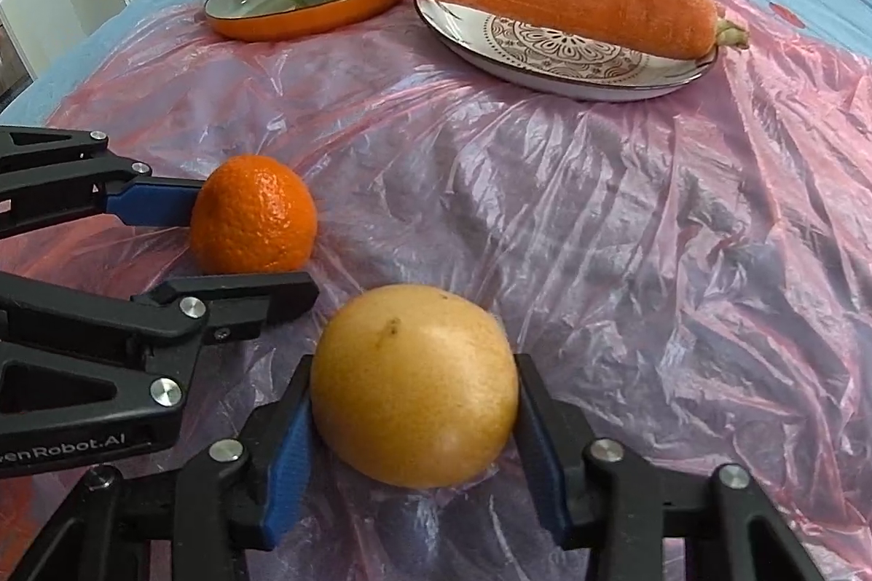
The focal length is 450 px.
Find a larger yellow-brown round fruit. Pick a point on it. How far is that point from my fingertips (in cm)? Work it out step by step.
Where the fingertips would meet: pixel (418, 372), depth ≈ 12.9 cm
Larger yellow-brown round fruit: pixel (414, 372), depth ≈ 8.7 cm
Ahead = object depth − fingertip depth = 8.7 − 12.9 = -4.2 cm
Right of the fingertips ≈ -0.1 cm
Down from the fingertips ≈ -1.2 cm
Total distance = √(ahead² + right² + down²) = √((-4.2)² + (-0.1)² + (-1.2)²) = 4.4 cm
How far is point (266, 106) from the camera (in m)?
0.202
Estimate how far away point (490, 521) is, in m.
0.102
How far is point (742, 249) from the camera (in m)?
0.129
